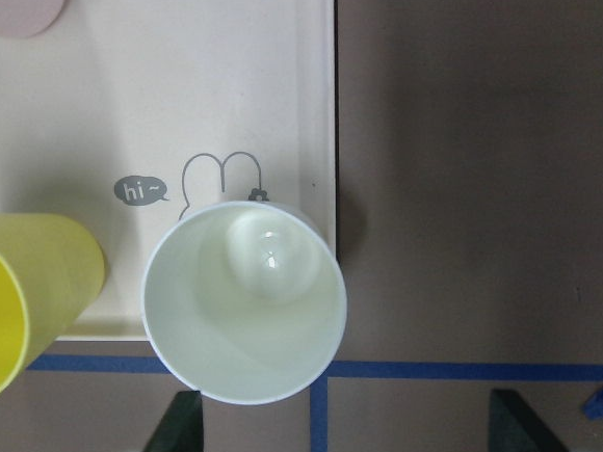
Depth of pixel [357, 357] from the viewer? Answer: 269 millimeters
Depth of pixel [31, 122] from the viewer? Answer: 256 millimeters
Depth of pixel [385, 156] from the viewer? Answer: 248 millimeters
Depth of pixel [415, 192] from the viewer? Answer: 250 millimeters
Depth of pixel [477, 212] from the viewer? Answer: 249 millimeters
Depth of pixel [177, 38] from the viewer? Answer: 244 millimeters
